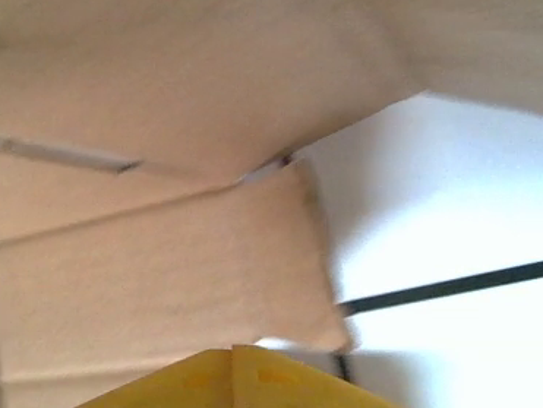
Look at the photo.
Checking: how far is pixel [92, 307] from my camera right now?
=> 19.4 centimeters
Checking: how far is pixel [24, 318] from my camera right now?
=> 20.5 centimeters
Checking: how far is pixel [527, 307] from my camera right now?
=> 15.0 centimeters
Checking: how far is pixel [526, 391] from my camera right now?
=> 15.1 centimeters
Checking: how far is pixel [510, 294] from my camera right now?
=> 15.1 centimeters
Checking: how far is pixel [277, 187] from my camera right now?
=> 17.1 centimeters
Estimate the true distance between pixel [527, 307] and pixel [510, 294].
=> 0.5 centimeters
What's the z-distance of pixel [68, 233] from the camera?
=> 19.7 centimeters
